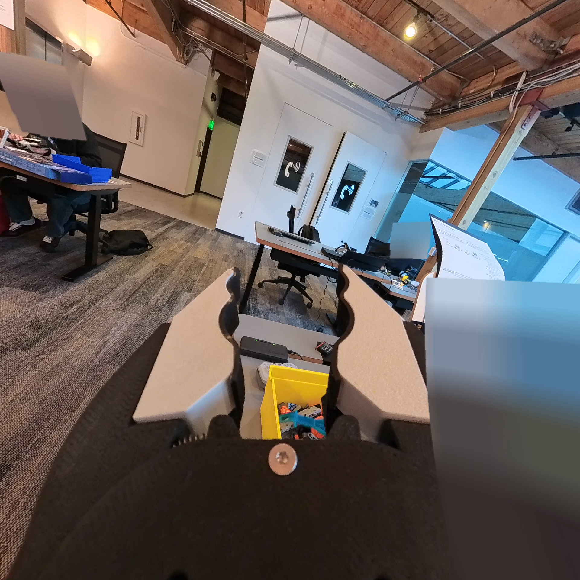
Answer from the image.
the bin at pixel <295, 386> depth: 0.482 m
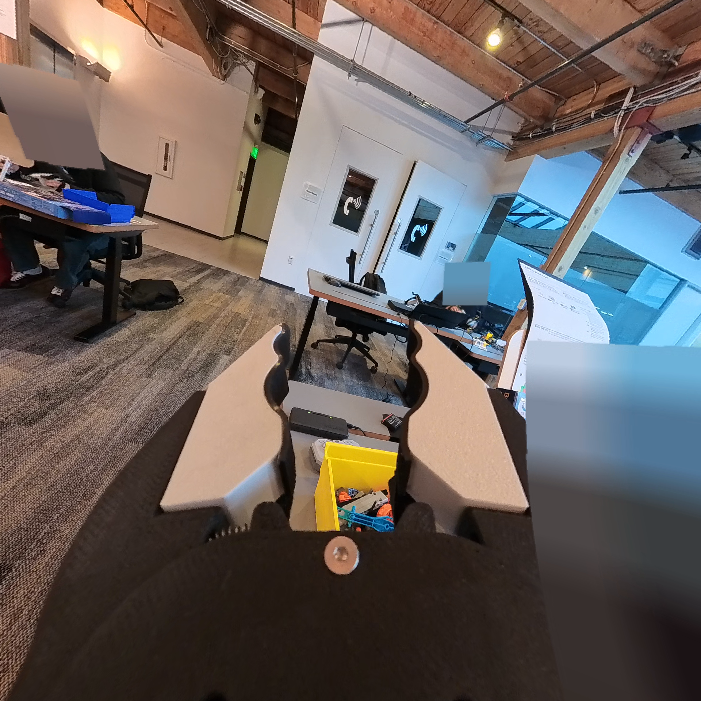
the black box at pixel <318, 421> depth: 0.639 m
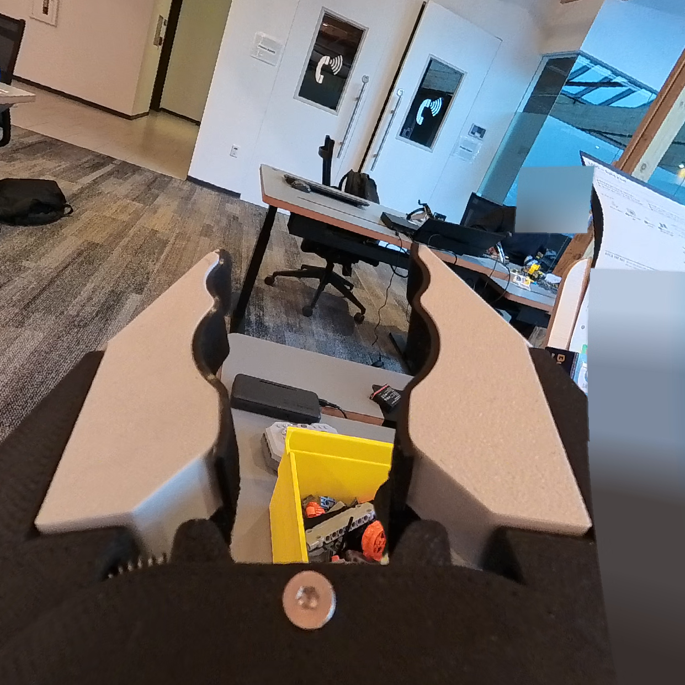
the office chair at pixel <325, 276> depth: 2.864 m
